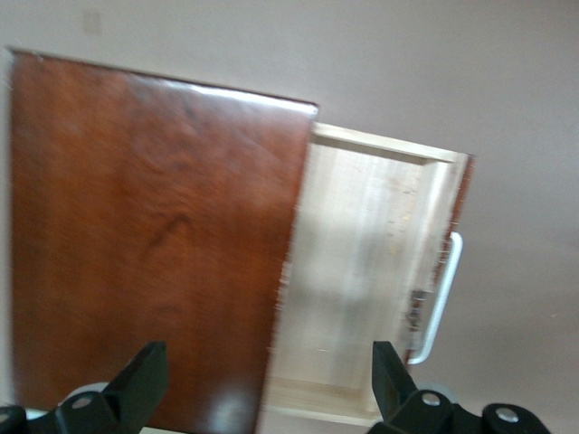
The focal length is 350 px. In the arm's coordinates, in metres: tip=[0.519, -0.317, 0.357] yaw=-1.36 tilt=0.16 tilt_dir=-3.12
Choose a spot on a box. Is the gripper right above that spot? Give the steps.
Box: pixel (154, 227)
Going straight down, the gripper lands at: (285, 248)
Offset right in the picture ≈ -0.117 m
Offset up in the picture ≈ 0.021 m
Picture right, in the arm's axes = (cos(yaw), sin(yaw)) = (cos(-1.36), sin(-1.36)) = (0.209, -0.978)
Picture up, in the arm's axes = (-sin(yaw), cos(yaw)) = (0.978, 0.209)
Move = offset right * picture right + offset up * picture up = -0.117 * (0.209, -0.978) + 0.021 * (0.978, 0.209) = (-0.004, 0.119) m
Target = tip + move = (0.519, -0.317) + (-0.004, 0.119) = (0.515, -0.198) m
Distance to move = sqrt((-0.004)^2 + 0.119^2) = 0.119 m
Lined up (within 0.02 m)? 0.119 >= 0.02, so no
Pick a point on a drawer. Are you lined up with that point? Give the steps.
Drawer: pixel (362, 281)
Going straight down, the gripper lands at: (285, 248)
Offset right in the picture ≈ 0.085 m
Offset up in the picture ≈ -0.072 m
Picture right, in the arm's axes = (cos(yaw), sin(yaw)) = (cos(-1.36), sin(-1.36)) = (0.209, -0.978)
Picture up, in the arm's axes = (-sin(yaw), cos(yaw)) = (0.978, 0.209)
Move = offset right * picture right + offset up * picture up = 0.085 * (0.209, -0.978) + (-0.072) * (0.978, 0.209) = (-0.053, -0.098) m
Target = tip + move = (0.519, -0.317) + (-0.053, -0.098) = (0.466, -0.415) m
Distance to move = sqrt((-0.053)^2 + (-0.098)^2) = 0.111 m
Lined up (within 0.02 m)? 0.111 >= 0.02, so no
